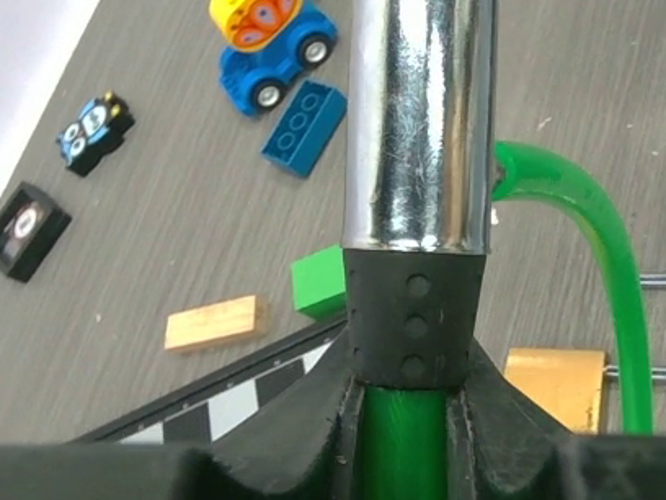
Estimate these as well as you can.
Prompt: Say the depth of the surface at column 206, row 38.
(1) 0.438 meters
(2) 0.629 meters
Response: (2)

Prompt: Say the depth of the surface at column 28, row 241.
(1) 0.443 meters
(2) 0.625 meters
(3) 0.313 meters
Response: (2)

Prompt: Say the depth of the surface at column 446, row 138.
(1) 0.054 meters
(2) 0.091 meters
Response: (2)

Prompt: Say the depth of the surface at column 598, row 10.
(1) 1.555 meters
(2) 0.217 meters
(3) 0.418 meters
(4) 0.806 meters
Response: (3)

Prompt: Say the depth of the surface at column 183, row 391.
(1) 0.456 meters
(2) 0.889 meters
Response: (1)

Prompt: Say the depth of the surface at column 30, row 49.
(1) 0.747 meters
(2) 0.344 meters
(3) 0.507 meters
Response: (1)

